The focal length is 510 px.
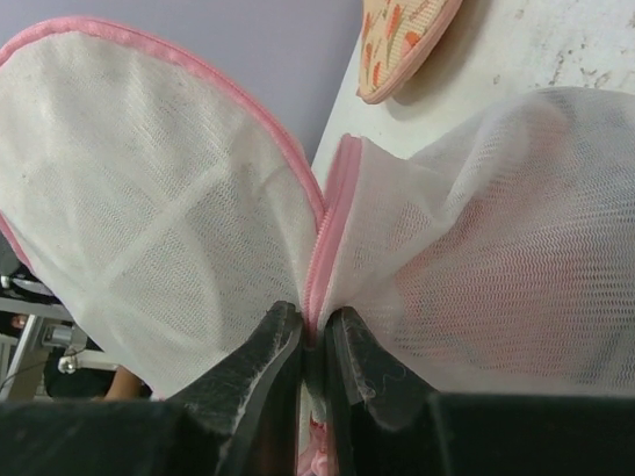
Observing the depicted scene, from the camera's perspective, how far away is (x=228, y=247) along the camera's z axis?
14.7 cm

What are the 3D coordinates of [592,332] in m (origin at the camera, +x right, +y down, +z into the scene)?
(0.085, 0.029, 0.152)

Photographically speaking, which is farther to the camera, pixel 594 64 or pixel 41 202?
pixel 594 64

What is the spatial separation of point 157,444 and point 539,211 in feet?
0.489

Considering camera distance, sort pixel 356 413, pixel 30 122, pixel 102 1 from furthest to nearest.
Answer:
pixel 102 1, pixel 30 122, pixel 356 413

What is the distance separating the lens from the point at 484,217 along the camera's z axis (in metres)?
0.156

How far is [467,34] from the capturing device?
0.417 m

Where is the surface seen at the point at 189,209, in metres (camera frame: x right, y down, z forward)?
(-0.037, -0.008, 0.146)

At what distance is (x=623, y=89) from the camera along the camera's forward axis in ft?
0.838

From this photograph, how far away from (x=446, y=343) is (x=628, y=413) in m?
0.121

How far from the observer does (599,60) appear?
0.904 ft

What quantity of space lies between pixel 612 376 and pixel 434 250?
71mm

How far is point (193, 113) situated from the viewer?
13.9 cm

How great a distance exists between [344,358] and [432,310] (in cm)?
5.8

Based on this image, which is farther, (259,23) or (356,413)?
(259,23)

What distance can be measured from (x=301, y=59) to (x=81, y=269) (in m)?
0.622

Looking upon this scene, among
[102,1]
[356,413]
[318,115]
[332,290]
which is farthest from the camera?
[318,115]

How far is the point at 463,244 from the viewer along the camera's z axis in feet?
0.500

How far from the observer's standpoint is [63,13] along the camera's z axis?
0.648m

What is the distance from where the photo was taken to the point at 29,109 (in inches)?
6.12

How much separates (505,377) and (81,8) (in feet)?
2.293

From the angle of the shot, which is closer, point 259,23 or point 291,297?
point 291,297

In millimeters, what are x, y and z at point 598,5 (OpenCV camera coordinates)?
(160, -133, 286)
